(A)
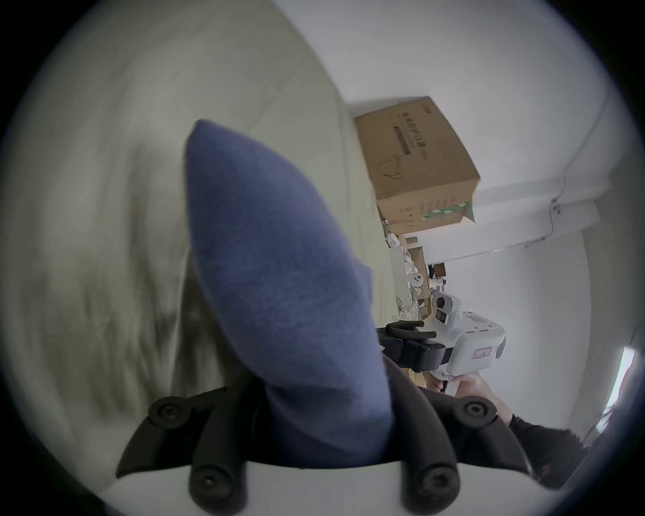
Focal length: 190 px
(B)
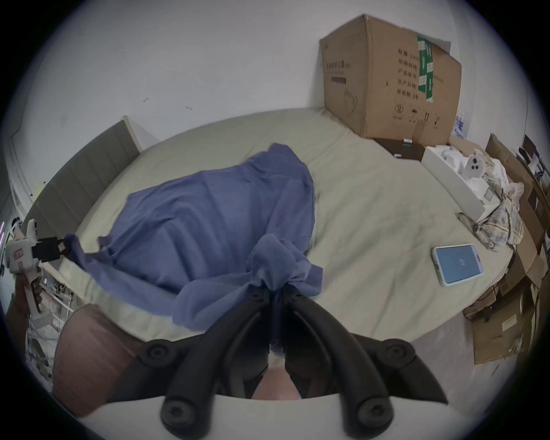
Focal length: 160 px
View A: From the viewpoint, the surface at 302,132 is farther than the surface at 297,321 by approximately 157 mm.
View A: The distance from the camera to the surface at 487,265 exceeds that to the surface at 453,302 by 2222 mm.
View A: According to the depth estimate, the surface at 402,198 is 760 mm from the camera.
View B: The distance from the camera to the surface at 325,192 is 319 mm.
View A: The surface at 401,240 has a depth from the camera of 1352 mm.
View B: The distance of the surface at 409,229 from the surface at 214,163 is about 534 mm.
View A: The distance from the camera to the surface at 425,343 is 193 mm.
